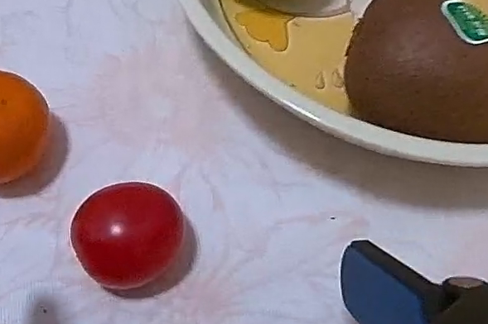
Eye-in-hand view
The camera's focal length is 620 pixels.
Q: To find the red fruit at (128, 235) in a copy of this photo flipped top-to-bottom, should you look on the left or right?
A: left
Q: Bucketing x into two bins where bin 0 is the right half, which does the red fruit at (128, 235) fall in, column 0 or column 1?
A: column 1
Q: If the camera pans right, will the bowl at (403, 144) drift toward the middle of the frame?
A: yes
